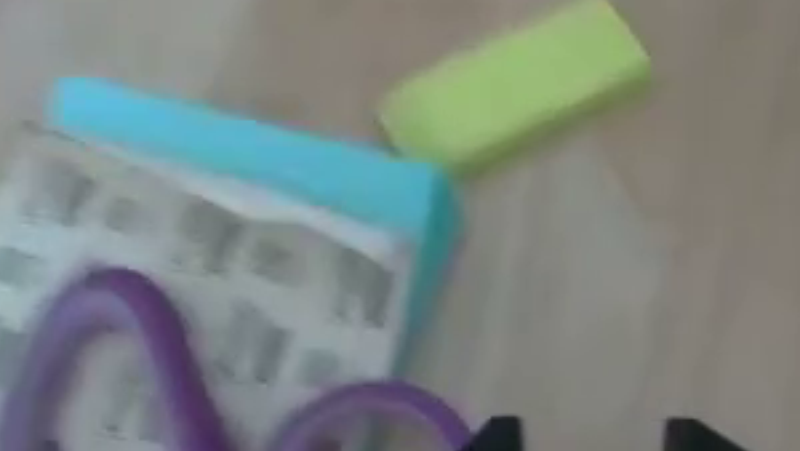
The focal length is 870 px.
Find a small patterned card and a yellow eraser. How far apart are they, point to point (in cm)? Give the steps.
Small patterned card: pixel (284, 278), depth ≈ 14.2 cm
Yellow eraser: pixel (545, 73), depth ≈ 16.2 cm
Offset in the image plane ≈ 5.9 cm
Depth offset = 16.2 − 14.2 = 2.0 cm
Distance = √(offset in the image plane² + depth offset²) = √(5.9² + 2.0²) = 6.2 cm
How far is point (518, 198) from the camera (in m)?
0.160
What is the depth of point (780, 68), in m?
0.169
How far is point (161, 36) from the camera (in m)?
0.173
